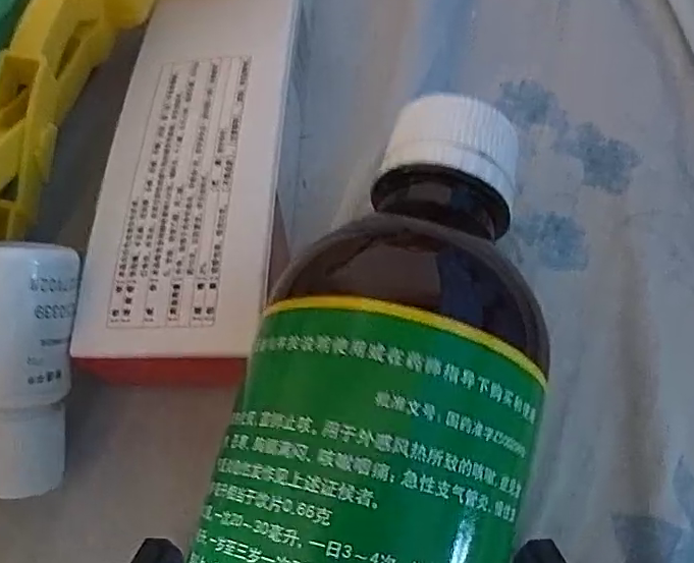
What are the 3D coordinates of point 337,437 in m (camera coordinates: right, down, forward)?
(-0.001, 0.022, 0.087)

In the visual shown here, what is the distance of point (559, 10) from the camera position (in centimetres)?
16.6

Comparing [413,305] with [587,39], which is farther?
[587,39]

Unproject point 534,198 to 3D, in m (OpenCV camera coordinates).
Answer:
(0.046, -0.021, 0.150)

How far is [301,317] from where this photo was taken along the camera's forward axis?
0.319ft

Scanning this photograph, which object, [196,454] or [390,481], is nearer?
[390,481]

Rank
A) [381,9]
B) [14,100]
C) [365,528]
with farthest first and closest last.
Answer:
[381,9]
[14,100]
[365,528]

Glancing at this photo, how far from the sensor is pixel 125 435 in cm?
13.2

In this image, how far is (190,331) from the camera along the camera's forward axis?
11.7 cm

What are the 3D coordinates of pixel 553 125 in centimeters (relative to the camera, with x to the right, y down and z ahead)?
(5.4, -4.2, 15.6)

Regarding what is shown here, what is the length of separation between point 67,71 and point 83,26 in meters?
0.012

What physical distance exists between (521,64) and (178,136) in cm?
9.3

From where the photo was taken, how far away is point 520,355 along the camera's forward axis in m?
0.097

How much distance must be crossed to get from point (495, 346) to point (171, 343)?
2.38 inches

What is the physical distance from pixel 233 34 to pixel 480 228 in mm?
81

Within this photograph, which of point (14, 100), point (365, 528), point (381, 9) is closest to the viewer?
point (365, 528)

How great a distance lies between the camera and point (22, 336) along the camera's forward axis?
0.366 feet

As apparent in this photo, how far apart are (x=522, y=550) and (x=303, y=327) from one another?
5.6cm

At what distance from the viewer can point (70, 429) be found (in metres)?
0.133

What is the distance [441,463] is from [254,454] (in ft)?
0.092

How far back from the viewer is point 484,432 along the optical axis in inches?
3.57

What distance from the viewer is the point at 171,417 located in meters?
0.133
